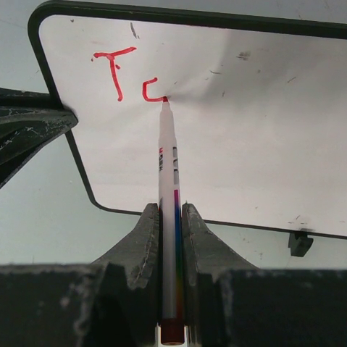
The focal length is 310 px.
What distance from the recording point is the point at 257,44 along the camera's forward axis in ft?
0.507

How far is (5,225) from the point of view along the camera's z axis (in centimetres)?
35.1

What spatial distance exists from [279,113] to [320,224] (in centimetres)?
15.6

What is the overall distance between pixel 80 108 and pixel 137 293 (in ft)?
0.562

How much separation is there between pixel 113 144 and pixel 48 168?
0.142 metres

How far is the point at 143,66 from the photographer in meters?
0.173

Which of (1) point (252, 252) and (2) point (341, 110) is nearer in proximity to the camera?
(2) point (341, 110)

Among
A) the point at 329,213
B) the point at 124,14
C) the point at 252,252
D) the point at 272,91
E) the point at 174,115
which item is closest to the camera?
the point at 124,14

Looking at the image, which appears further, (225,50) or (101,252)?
(101,252)

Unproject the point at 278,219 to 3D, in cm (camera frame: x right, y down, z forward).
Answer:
(10.1, 4.5, 30.1)

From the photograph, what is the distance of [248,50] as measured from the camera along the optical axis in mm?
158

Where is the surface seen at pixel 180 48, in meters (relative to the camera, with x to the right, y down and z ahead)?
(0.004, -0.065, 0.162)

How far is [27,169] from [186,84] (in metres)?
0.239

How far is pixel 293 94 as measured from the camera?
0.177 meters

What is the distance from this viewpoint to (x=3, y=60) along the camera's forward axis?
1.108 ft

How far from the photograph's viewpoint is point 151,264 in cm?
8.2

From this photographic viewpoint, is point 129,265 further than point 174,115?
No

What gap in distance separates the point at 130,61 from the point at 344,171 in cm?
17.2

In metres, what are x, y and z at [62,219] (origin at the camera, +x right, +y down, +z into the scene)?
(-0.124, 0.051, 0.346)

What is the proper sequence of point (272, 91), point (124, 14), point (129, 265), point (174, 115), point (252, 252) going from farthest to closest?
point (252, 252)
point (174, 115)
point (272, 91)
point (124, 14)
point (129, 265)

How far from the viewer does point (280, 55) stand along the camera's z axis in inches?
6.22

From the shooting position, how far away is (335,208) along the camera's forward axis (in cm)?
27.2

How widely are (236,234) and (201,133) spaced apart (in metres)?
0.162
